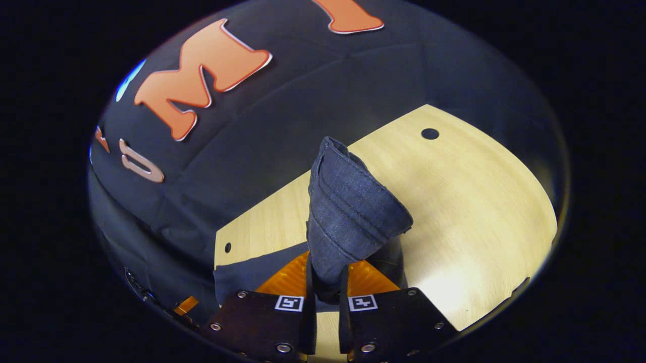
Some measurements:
Input: i need the depth for the surface at (238, 96)
Use a full sentence.
Output: The surface at (238, 96) lies at roughly 29.5 cm from the camera.
Input: What's the camera's distance to the surface at (295, 180)? Use a full sentence.
Output: From the look of it, the surface at (295, 180) is 57.5 cm from the camera.
Input: Quick one: the surface at (200, 169) or the surface at (255, 72), which is farther out from the camera? Use a full sentence.
Output: Between the surface at (200, 169) and the surface at (255, 72), the one that lies farther from the camera is the surface at (200, 169).
Input: What's the range from the camera to the surface at (301, 164)? Use a full sentence.
Output: The picture puts the surface at (301, 164) at a depth of 54.2 cm.
Input: Tell which is farther away: the surface at (229, 203) or the surface at (375, 196). Use a full sentence.
Output: Depth comparison of the surface at (229, 203) and the surface at (375, 196): the farther is the surface at (229, 203).
Input: How much distance lies between the surface at (200, 169) and the surface at (238, 96), point to point? Use a full sentence.
Output: The Euclidean distance from the surface at (200, 169) to the surface at (238, 96) measures 30.9 cm.
Input: I want to know how far the surface at (301, 164) is from the surface at (255, 72). Use a full sentence.
Output: As the crow flies, the surface at (301, 164) to the surface at (255, 72) is 36.6 cm.
